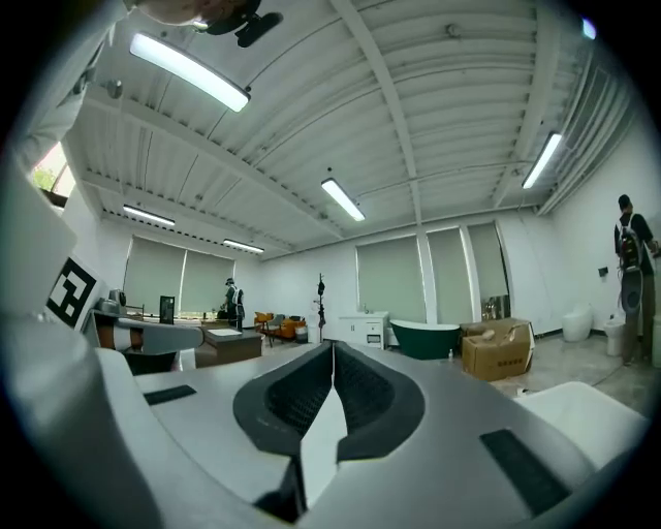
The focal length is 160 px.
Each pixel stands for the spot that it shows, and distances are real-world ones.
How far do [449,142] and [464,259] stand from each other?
2.42m

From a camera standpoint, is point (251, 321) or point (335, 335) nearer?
point (335, 335)

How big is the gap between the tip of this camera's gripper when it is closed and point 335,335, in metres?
4.21

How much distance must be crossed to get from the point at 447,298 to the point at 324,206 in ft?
10.53

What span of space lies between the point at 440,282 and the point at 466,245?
3.249 feet

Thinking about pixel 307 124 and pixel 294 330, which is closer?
pixel 307 124

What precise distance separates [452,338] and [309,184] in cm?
352.4

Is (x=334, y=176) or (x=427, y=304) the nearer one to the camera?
(x=334, y=176)

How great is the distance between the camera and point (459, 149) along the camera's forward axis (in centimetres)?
145.8

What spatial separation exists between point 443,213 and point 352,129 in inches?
102.14

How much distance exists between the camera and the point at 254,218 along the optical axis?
3.30 metres

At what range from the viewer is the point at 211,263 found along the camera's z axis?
4.51 meters

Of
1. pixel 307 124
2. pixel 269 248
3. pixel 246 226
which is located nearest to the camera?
pixel 307 124

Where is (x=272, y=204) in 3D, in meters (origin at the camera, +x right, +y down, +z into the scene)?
(-1.188, -1.187, 2.816)

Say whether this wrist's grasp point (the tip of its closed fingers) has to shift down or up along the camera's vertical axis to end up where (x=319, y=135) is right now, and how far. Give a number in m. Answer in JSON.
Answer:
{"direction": "up", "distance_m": 1.564}

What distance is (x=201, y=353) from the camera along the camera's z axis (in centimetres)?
120.6

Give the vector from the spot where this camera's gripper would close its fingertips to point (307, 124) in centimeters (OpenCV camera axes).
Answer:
(-27.5, -159.3, 124.9)

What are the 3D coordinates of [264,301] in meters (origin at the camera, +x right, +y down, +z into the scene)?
(-2.550, 1.367, 5.486)

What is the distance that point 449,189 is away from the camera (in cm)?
226.9

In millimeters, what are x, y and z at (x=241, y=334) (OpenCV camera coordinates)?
(-969, 734, 1427)

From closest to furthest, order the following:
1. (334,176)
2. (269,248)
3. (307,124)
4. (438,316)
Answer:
(307,124) → (334,176) → (438,316) → (269,248)

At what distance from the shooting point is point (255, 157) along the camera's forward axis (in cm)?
172.0

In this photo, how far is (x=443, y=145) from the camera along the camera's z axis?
1.47 m

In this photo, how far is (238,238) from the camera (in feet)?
13.94

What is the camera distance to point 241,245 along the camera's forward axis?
378.1 cm

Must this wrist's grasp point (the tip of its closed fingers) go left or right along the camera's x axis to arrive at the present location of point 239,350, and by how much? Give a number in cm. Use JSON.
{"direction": "left", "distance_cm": 85.7}

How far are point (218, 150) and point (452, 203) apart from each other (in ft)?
13.37
